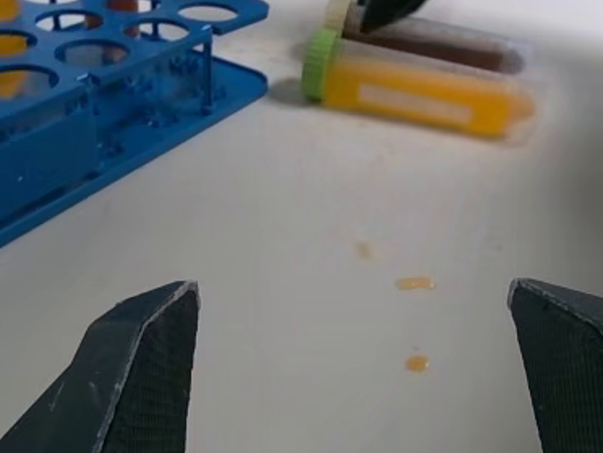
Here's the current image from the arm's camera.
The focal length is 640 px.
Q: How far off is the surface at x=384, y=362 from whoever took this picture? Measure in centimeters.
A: 18.9 centimeters
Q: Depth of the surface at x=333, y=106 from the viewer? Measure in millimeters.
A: 326 millimeters
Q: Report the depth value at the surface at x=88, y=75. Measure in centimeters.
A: 23.0 centimeters
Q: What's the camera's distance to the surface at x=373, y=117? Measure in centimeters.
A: 32.0 centimeters
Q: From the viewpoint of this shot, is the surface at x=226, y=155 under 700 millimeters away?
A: Yep
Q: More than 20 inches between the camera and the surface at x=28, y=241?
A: Nope
